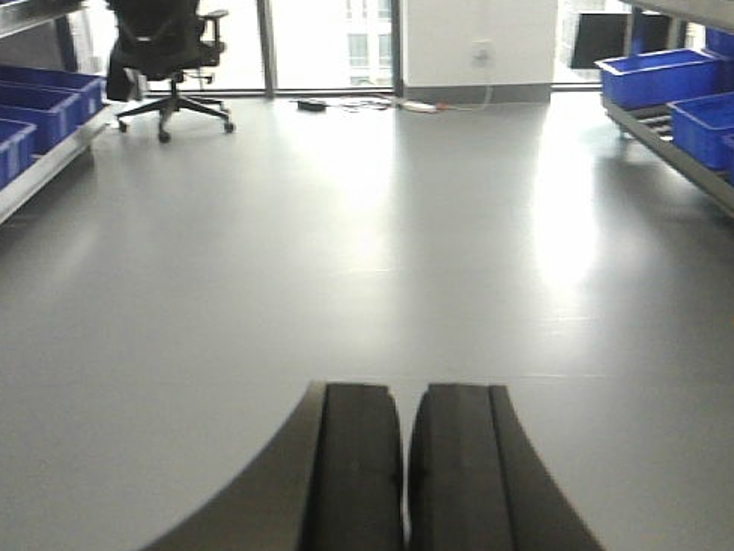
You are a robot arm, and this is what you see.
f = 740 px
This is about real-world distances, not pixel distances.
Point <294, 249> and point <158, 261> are forty-six centimetres apart.
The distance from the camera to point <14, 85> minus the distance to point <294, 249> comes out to seventy-eight centimetres.
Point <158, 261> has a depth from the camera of two hundred fifty-five centimetres.
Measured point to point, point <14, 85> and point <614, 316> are two hundred eighty-one centimetres apart.
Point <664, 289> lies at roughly two hundred twenty-four centimetres from the camera.
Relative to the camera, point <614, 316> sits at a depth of two hundred ten centimetres.
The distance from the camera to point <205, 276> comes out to two hundred forty-four centimetres.
